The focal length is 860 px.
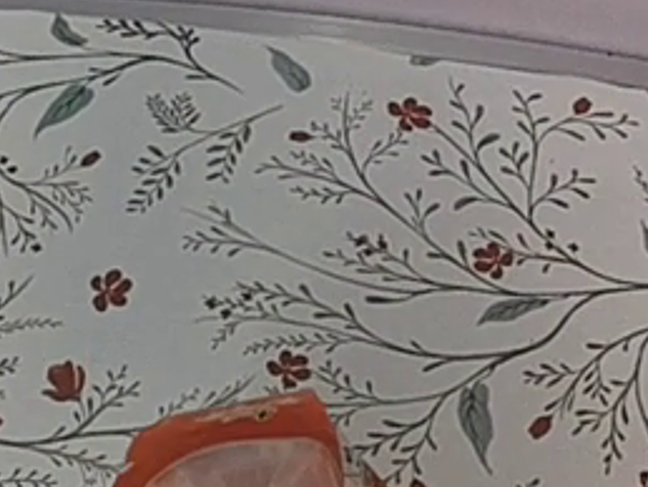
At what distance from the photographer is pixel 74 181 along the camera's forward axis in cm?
33.8

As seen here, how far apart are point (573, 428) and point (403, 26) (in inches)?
7.83

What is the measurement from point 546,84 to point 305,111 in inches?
4.41

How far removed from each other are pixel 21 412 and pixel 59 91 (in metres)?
0.15

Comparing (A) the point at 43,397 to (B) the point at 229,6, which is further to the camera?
(B) the point at 229,6

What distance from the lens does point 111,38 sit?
37.9 cm

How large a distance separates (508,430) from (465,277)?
62 millimetres

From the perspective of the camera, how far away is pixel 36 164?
34.2 centimetres

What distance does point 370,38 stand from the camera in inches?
15.15

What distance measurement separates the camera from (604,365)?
1.012 ft

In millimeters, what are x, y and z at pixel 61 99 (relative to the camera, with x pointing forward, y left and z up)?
(360, 115, 64)

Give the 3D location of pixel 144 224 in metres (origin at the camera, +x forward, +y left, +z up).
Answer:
(0.329, 0.070, 0.007)

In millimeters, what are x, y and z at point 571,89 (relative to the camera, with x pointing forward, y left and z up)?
(376, -114, 69)

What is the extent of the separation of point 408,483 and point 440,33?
20.9 centimetres

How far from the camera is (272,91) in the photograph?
36.7 centimetres

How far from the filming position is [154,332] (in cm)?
30.6

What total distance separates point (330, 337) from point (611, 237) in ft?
0.41

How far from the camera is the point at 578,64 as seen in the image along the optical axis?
1.263 feet

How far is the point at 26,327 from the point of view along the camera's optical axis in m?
0.30
